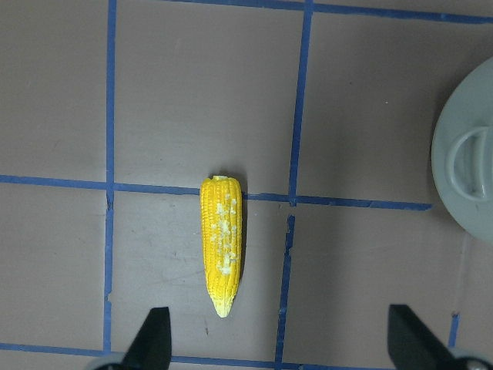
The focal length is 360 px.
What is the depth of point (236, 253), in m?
0.435
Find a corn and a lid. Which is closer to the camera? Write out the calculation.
Corn: pixel (219, 192), depth ≈ 41.9 cm
Lid: pixel (463, 138), depth ≈ 34.0 cm
Comparison: 34.0 < 41.9
Closer to the camera: lid
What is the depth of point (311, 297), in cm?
48.6
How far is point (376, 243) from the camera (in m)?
0.474
